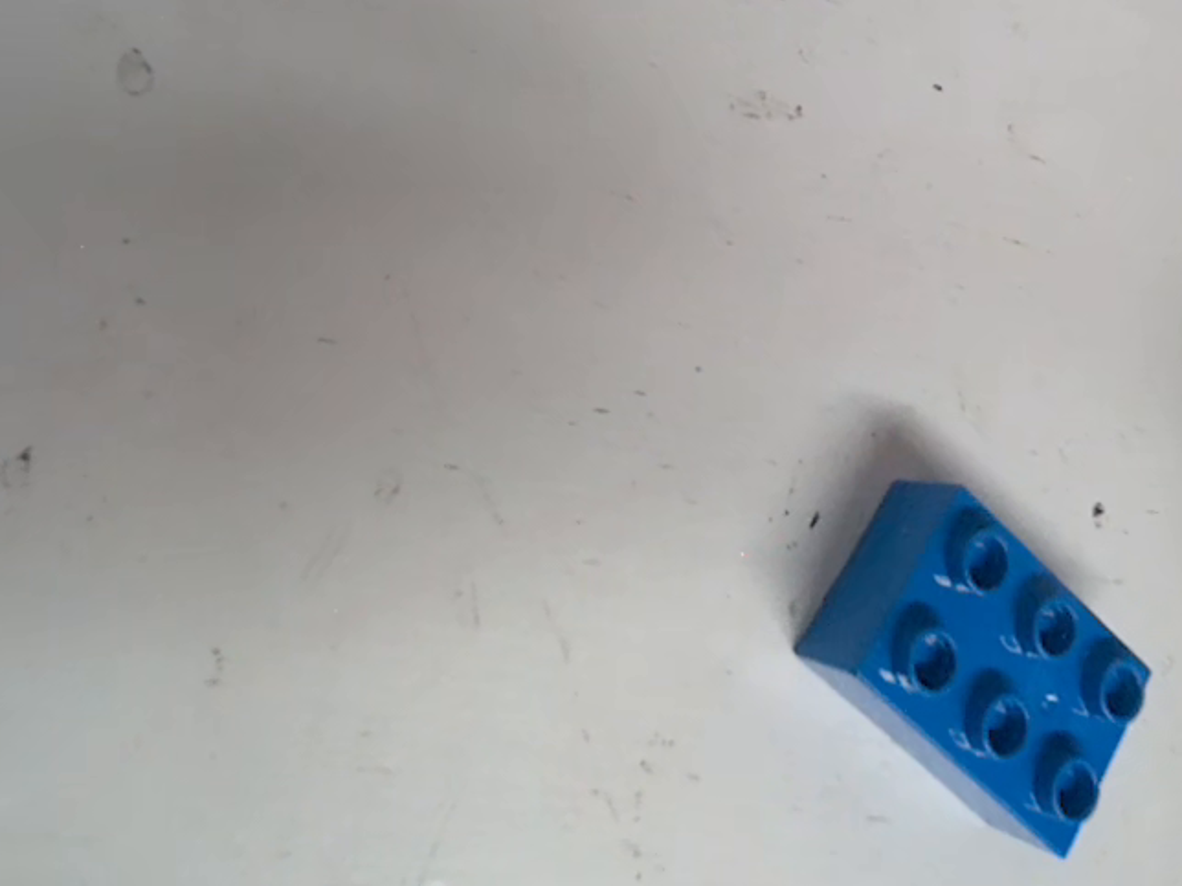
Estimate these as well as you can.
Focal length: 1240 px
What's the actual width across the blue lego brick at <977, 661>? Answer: 3.3 cm.
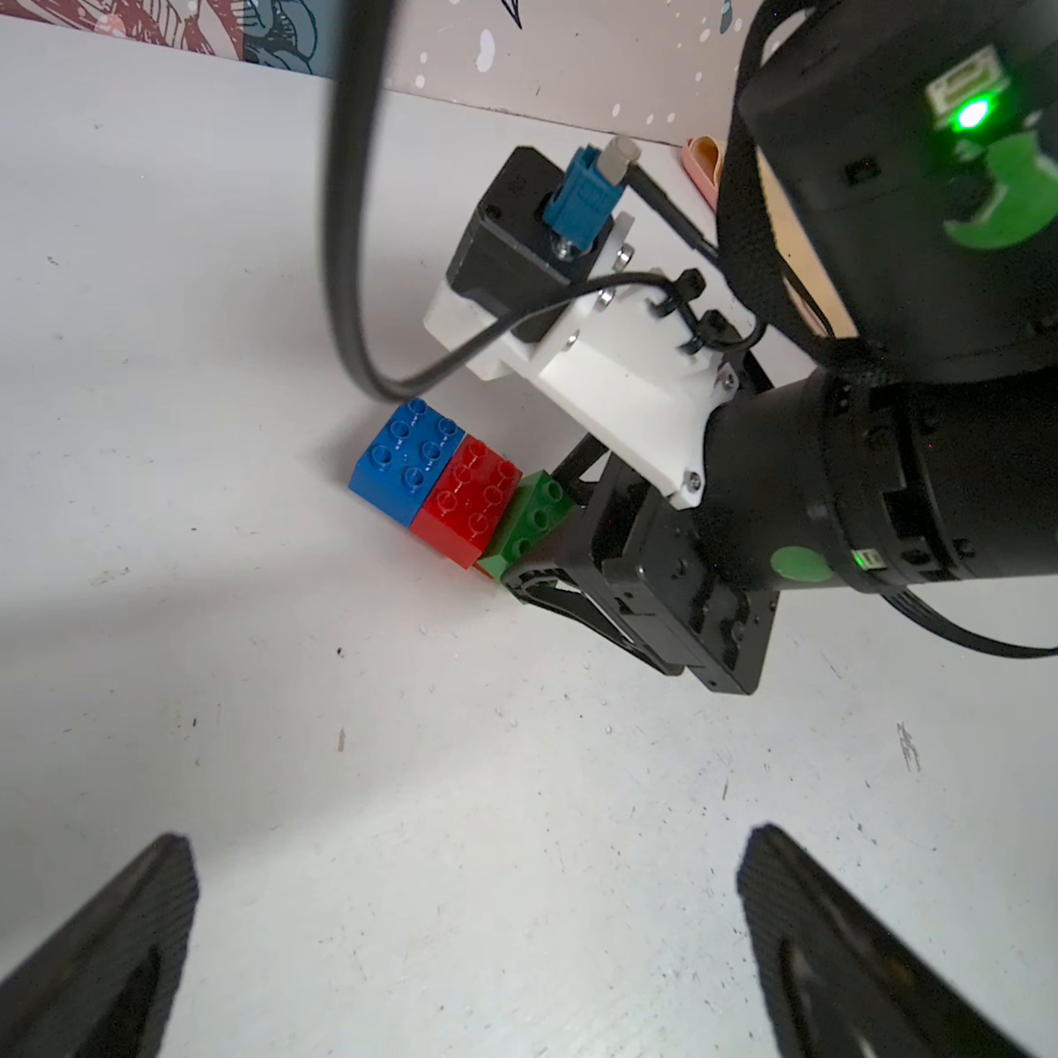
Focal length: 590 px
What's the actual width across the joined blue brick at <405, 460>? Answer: 3.3 cm.
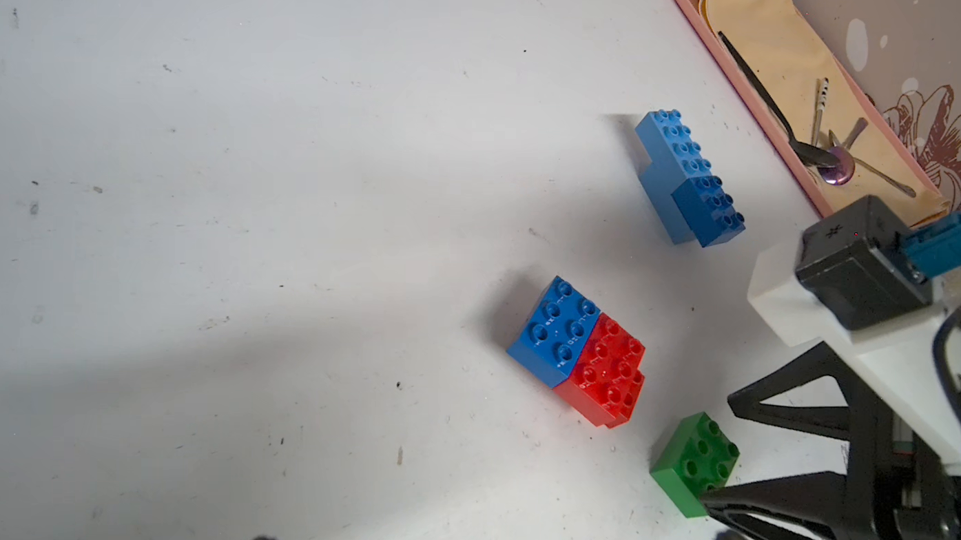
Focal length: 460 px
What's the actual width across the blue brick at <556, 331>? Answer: 3.1 cm.
